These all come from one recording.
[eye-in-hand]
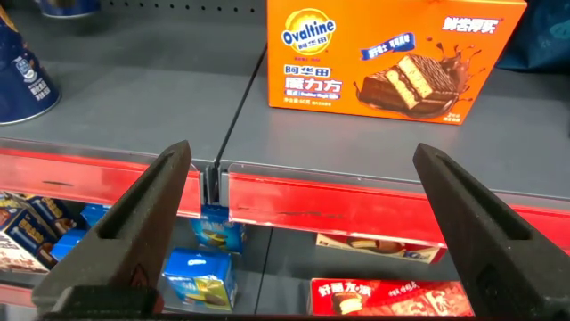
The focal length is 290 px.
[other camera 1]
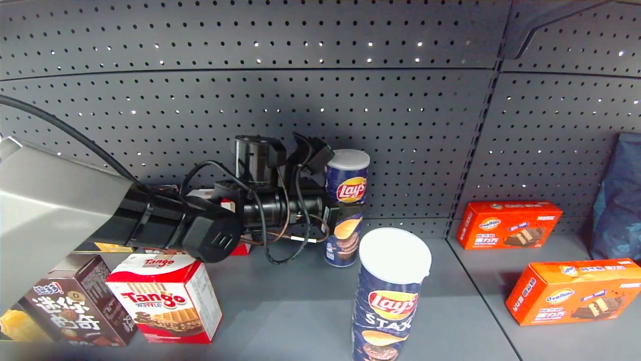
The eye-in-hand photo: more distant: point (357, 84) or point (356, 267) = Point (356, 267).
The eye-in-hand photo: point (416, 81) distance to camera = 26 cm.
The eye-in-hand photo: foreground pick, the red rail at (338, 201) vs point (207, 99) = The red rail at (338, 201).
